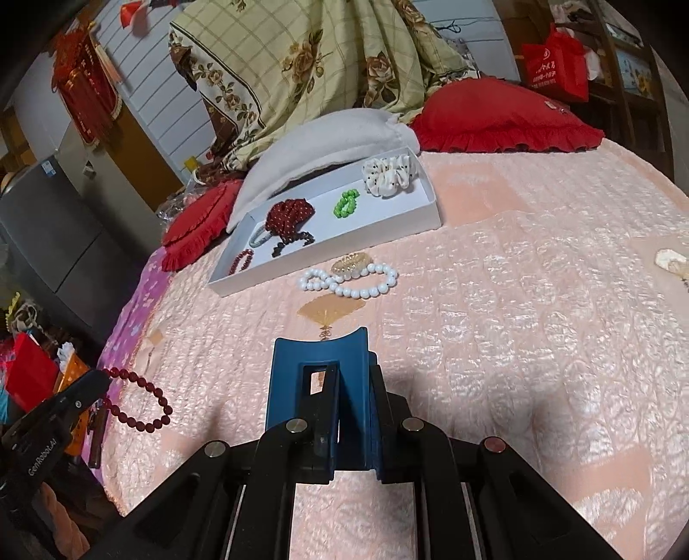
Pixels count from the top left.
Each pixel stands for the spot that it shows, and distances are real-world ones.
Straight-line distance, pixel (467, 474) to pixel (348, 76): 100.6 centimeters.
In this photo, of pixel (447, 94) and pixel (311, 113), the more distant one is pixel (311, 113).
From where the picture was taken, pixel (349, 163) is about 42.2 centimeters away.
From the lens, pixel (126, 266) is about 121.7 centimeters away.
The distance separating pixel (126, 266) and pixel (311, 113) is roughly 140.8 centimeters.
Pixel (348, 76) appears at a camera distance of 64.5 centimeters.
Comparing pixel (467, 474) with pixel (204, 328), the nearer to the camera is pixel (467, 474).
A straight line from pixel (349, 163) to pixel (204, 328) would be 36.4 centimeters long.
